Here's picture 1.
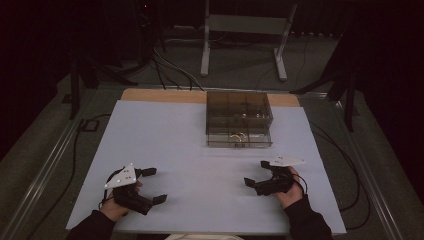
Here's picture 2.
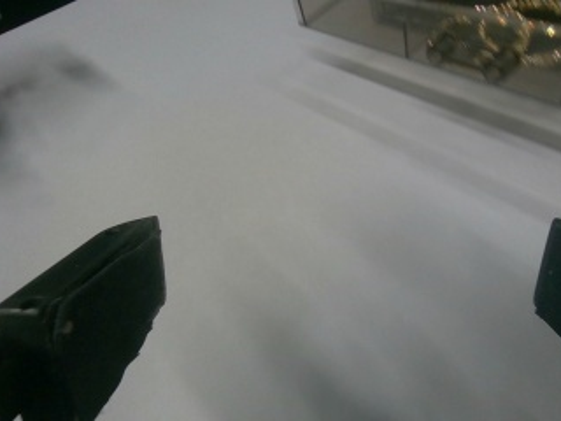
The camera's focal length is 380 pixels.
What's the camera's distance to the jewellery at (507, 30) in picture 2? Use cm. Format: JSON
{"answer_cm": 13.0}

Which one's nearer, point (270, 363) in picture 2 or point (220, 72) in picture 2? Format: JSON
{"answer": "point (270, 363) in picture 2"}

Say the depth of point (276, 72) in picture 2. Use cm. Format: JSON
{"answer_cm": 26.2}

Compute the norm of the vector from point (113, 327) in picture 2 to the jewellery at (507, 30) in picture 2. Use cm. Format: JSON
{"answer_cm": 15.3}

